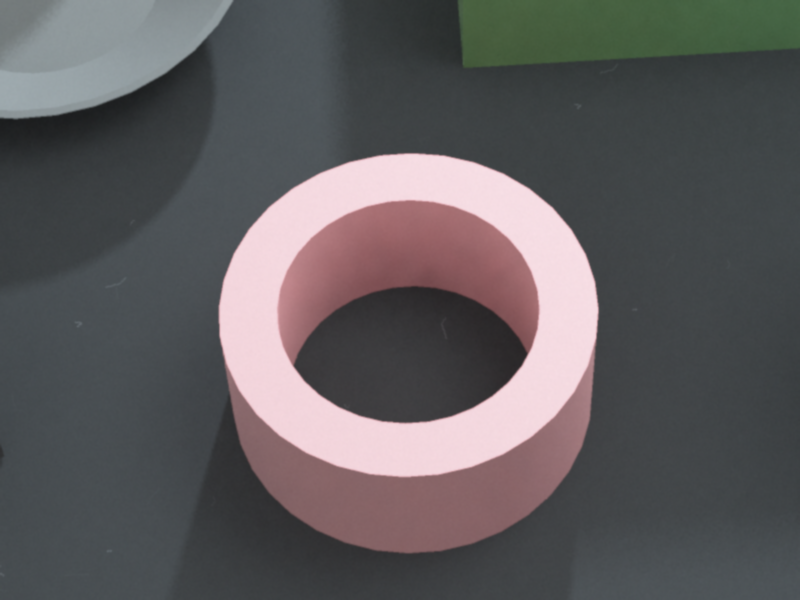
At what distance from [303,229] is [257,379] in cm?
5.2

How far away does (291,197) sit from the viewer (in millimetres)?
731

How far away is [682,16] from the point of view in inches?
31.39

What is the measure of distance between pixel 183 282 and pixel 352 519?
4.29 inches

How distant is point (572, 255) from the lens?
717 mm

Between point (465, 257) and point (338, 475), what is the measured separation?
9.5 centimetres

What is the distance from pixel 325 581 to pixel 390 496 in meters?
0.042

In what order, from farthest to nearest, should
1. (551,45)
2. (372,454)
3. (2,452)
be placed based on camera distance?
(551,45) → (2,452) → (372,454)

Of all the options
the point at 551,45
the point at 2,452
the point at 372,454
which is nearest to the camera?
the point at 372,454

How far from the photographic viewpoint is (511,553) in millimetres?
720

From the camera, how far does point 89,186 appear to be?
0.793 m

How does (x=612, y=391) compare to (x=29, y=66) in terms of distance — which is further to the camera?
(x=29, y=66)

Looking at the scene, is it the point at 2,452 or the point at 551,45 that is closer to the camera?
the point at 2,452

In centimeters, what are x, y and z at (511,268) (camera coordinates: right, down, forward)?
(3.3, -0.9, 73.2)

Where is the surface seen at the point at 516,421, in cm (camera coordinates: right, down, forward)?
(3.3, 3.4, 68.8)

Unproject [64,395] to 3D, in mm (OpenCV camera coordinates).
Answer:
(-103, 29, 752)

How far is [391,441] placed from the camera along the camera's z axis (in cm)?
68.6

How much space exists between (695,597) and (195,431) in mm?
158

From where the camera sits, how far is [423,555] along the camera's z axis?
2.363 ft

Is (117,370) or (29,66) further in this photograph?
(29,66)

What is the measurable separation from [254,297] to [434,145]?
11.3cm

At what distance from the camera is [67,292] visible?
2.533 feet

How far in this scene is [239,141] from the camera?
2.628ft
